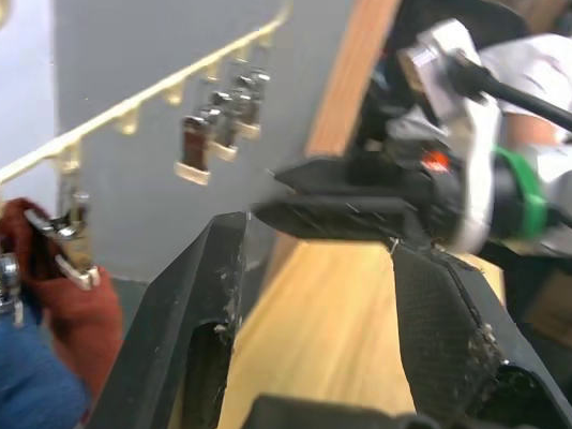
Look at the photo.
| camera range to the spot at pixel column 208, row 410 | 69 millimetres. |
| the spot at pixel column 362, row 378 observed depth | 395 millimetres. |
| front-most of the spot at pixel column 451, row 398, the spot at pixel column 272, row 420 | The spot at pixel column 272, row 420. |
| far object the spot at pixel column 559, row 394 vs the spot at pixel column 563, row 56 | The spot at pixel column 563, row 56. |
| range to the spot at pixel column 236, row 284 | 72 millimetres. |
